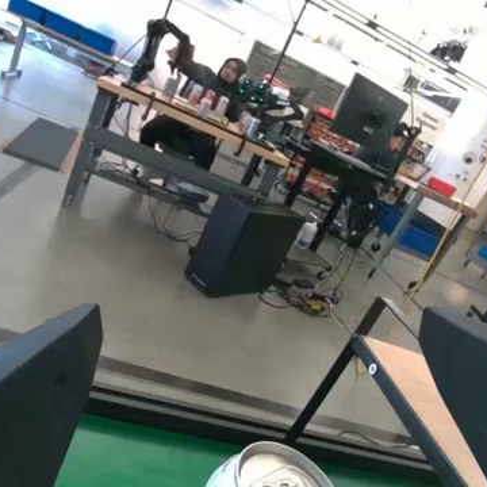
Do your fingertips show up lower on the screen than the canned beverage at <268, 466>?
No.
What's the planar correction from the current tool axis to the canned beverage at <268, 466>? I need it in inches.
You'd move 1.1 inches to the right and 9.3 inches down.
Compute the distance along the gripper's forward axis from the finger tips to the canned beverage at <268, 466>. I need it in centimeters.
Roughly 18.1 centimeters ahead of the tips.
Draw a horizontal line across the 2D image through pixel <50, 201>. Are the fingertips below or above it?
The fingertips appear below pixel <50, 201> in the 2D image.
